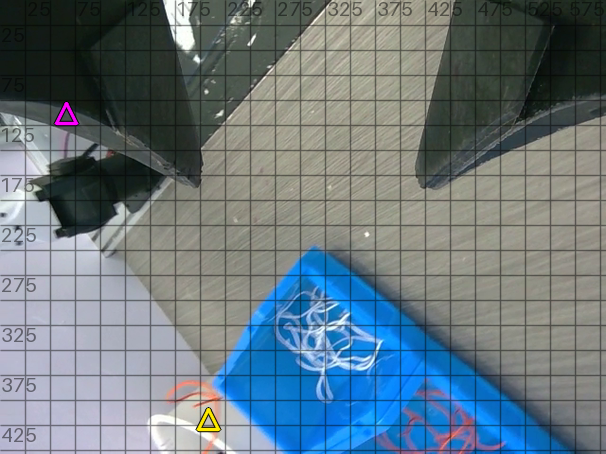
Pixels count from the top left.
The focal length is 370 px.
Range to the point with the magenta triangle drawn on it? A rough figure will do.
74 mm.
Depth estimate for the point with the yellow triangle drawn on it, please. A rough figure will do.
526 mm.
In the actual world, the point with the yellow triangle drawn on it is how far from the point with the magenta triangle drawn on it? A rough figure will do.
550 mm.
